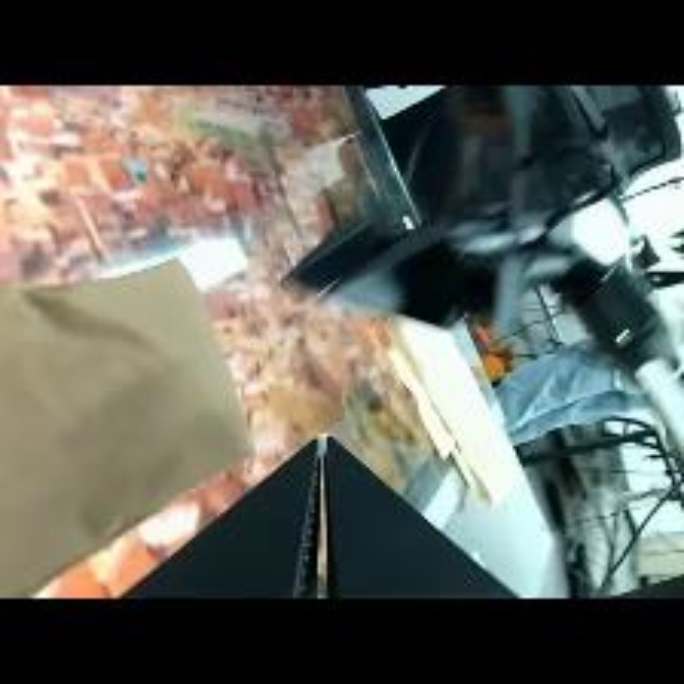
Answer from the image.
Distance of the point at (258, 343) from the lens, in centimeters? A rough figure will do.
~72 cm
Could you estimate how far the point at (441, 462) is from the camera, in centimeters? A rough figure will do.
~100 cm
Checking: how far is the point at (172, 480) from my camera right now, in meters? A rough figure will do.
~0.55 m
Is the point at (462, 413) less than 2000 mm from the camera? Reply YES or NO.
YES
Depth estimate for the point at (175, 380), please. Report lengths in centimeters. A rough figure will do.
~59 cm
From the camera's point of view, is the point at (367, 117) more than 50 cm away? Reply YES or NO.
YES
